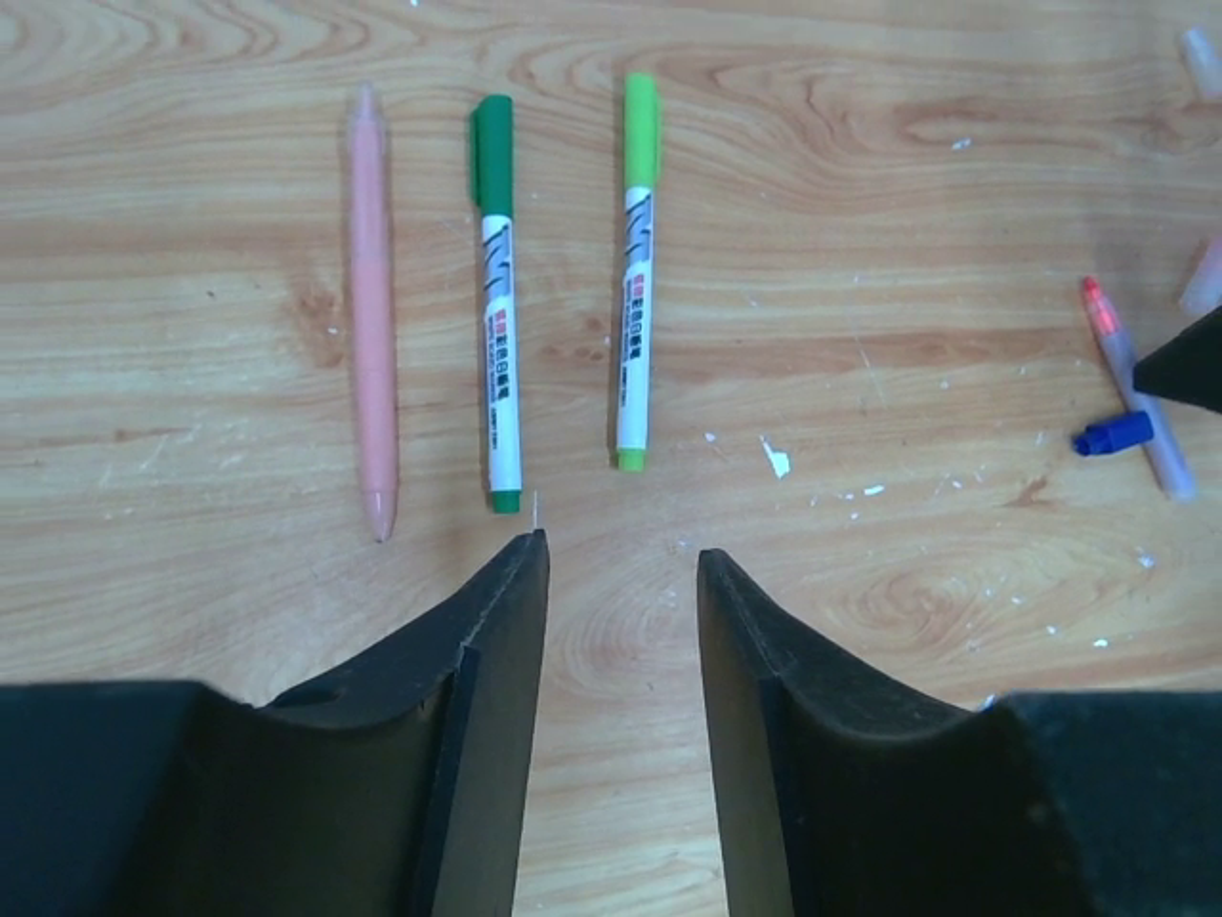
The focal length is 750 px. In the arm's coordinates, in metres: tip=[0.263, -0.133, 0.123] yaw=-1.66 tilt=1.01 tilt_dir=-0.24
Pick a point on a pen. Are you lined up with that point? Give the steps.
Pen: at (493, 115)
Going straight down, the gripper lands at: (542, 556)
Error right in the image: about -0.025 m
Error up in the image: about 0.146 m
Image right, in the arm's axes = (cos(yaw), sin(yaw)) = (cos(-1.66), sin(-1.66)) = (-0.089, -0.996)
Image up, in the arm's axes = (-sin(yaw), cos(yaw)) = (0.996, -0.089)
Move = error right * image right + error up * image up = -0.025 * (-0.089, -0.996) + 0.146 * (0.996, -0.089) = (0.148, 0.012) m
Target = tip + move = (0.263, -0.133) + (0.148, 0.012) = (0.411, -0.121) m
Length of the move = sqrt(0.148^2 + 0.012^2) = 0.148 m
Lined up (within 0.02 m)? 0.148 >= 0.02, so no
